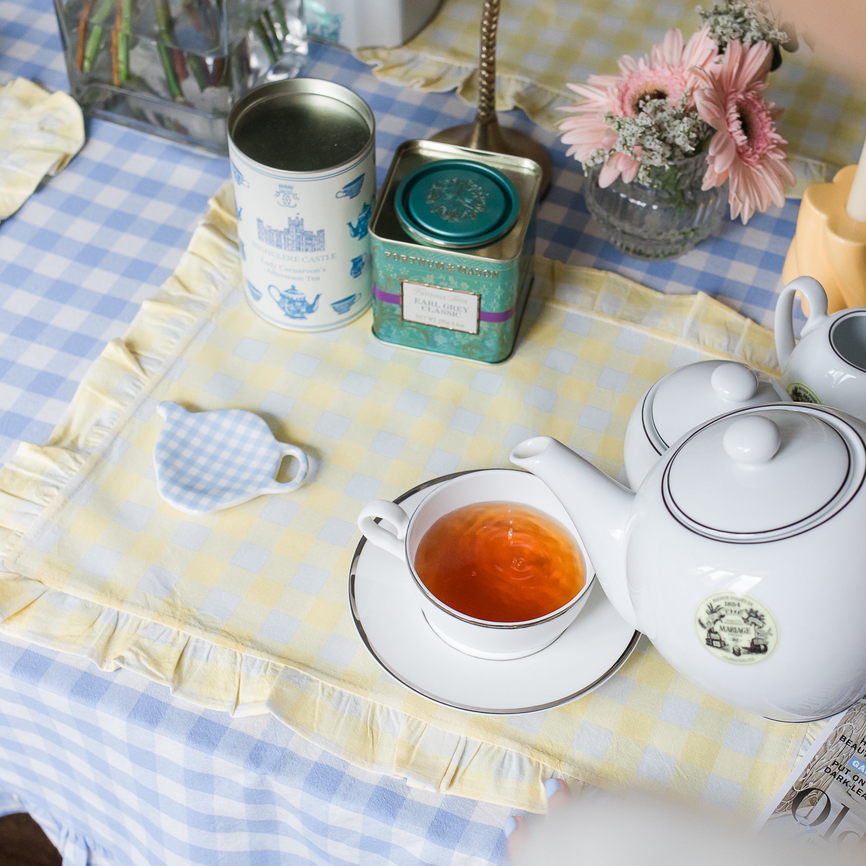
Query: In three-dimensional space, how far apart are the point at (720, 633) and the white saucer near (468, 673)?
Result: It's about 15 centimetres.
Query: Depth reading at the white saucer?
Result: 62 centimetres or so.
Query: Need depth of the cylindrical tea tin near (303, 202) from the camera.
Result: Maybe 70 centimetres.
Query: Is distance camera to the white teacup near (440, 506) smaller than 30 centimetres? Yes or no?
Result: no
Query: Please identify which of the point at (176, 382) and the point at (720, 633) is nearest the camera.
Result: Going with the point at (720, 633).
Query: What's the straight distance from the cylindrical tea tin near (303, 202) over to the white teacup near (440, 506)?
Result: About 19 centimetres, straight-line.
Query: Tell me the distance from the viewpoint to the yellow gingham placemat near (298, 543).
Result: That's 68 centimetres.
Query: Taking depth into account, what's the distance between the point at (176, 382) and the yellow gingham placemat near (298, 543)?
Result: Just about 13 centimetres.
